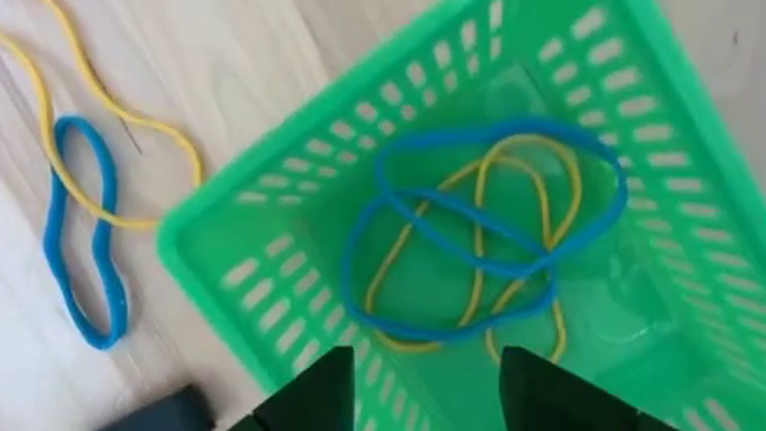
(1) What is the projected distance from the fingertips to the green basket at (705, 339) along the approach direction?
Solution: 4.9 centimeters
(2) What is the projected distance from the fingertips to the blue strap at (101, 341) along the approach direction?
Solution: 6.8 centimeters
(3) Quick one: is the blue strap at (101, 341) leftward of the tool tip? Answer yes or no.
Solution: yes
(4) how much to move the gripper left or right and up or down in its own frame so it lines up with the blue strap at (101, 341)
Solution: 11.0 centimeters left, then 2.8 centimeters down
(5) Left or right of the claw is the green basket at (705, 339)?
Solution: right
